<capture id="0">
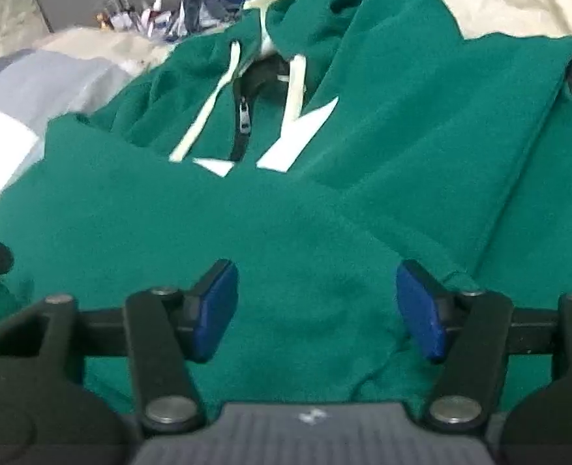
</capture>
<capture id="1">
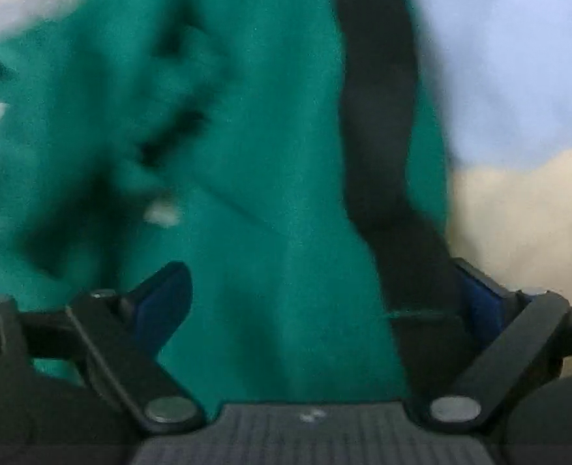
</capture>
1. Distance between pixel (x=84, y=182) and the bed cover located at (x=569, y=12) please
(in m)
0.260 metres
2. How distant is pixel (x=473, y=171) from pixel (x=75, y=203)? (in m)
0.214 metres
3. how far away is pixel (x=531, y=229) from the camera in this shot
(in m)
0.159 metres
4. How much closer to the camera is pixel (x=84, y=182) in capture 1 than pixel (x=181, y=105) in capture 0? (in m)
0.245 metres
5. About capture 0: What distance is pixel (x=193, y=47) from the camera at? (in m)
0.535 metres
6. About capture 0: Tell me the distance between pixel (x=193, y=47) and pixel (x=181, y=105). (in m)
0.085 metres
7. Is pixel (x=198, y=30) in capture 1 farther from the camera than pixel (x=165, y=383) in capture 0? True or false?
True
